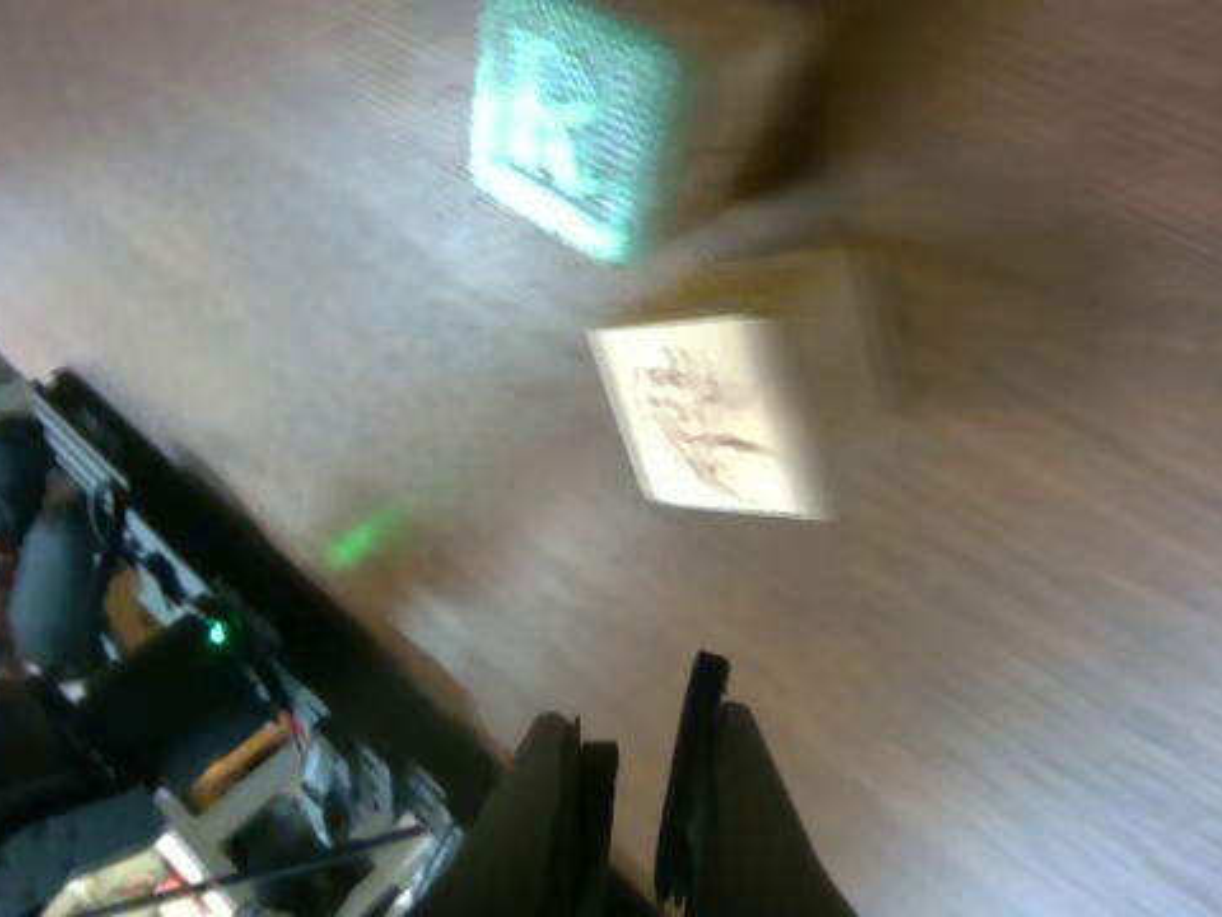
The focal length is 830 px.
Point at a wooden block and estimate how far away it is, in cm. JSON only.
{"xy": [632, 98], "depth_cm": 10.2}
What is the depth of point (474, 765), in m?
0.335
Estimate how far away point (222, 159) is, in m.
0.237
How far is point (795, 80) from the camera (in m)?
0.119
